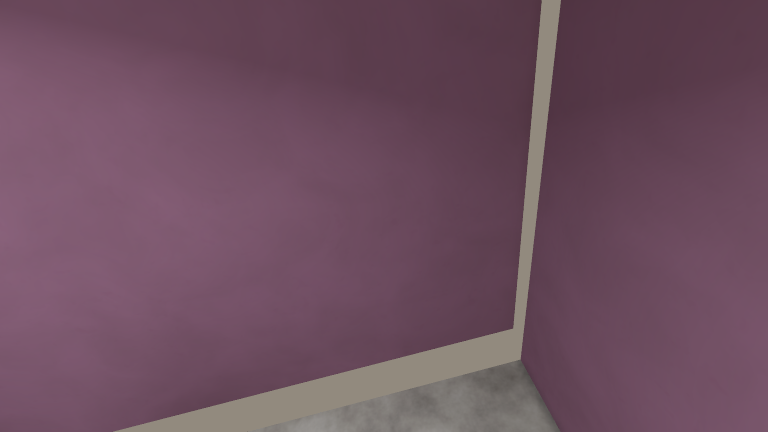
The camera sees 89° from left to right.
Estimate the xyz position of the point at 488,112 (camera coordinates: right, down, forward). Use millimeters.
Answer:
(363, -360, 1365)

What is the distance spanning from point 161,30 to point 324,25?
17.01 inches

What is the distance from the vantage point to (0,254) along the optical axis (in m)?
1.312

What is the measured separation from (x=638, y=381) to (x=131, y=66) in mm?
1629

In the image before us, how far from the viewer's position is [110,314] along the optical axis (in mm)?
1539

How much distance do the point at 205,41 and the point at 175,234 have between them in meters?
0.679

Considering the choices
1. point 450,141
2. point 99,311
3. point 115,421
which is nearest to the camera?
point 450,141

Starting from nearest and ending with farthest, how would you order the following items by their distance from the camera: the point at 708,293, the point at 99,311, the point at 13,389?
the point at 708,293
the point at 99,311
the point at 13,389

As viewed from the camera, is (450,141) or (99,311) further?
(99,311)

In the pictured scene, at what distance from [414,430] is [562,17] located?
5.508 feet

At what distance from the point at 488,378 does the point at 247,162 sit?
1485 mm

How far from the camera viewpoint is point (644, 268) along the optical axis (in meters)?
0.942

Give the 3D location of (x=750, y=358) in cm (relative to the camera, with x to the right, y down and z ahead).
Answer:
(67.4, 26.2, 72.2)

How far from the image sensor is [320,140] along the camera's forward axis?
51.34 inches

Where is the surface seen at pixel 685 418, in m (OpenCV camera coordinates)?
(0.707, 0.475, 0.920)

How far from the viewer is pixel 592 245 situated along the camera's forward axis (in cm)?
113.2

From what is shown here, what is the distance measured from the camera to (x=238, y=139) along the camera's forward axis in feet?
4.100

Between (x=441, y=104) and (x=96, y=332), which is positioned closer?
(x=441, y=104)

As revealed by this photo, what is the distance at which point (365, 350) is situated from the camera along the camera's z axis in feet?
6.459

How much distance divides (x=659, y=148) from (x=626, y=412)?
0.803m

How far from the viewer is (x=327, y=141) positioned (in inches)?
51.61

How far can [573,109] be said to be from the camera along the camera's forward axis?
3.530ft

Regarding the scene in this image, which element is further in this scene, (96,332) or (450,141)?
(96,332)
